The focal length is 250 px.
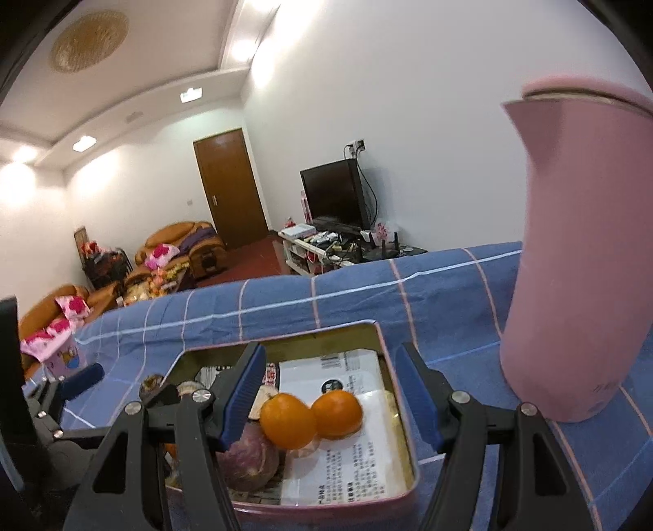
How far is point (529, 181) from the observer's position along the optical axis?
11.9 centimetres

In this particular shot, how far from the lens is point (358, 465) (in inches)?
5.34

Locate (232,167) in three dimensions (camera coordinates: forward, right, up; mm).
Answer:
(3800, -1678, 1974)

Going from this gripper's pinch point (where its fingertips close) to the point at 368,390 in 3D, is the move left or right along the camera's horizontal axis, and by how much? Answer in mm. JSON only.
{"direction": "right", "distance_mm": 33}

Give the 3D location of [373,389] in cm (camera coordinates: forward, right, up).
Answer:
(19.6, 3.8, -9.2)

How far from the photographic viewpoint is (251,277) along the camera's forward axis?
284.4 cm

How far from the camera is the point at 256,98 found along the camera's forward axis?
2.727m

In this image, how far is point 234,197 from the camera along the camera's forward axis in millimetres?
3971

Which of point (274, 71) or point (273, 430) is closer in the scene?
point (273, 430)

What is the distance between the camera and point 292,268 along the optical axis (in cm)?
263.7

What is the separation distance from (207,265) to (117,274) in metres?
1.654

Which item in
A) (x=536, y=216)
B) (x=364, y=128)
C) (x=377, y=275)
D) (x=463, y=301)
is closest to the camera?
(x=536, y=216)

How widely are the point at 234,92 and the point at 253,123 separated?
3.133ft

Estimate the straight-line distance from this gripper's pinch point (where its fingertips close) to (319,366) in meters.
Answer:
0.111

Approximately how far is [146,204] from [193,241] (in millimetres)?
1327

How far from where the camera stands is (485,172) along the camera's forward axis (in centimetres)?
80.3

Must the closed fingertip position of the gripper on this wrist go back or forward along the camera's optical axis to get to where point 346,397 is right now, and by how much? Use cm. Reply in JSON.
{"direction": "forward", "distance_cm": 3.2}

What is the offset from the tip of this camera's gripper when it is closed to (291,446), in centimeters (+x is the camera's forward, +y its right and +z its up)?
(0.2, -2.4, -6.7)

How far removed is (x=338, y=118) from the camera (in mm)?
1503

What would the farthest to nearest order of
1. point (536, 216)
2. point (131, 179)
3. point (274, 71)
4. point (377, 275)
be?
point (131, 179), point (274, 71), point (377, 275), point (536, 216)

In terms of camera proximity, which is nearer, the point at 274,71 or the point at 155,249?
the point at 274,71

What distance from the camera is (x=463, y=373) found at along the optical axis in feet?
0.609

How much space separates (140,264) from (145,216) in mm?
863

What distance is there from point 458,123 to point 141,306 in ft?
3.958

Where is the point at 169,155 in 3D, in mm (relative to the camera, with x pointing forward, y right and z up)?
(3198, -2682, 2124)

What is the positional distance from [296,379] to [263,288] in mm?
117

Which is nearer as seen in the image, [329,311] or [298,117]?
[329,311]
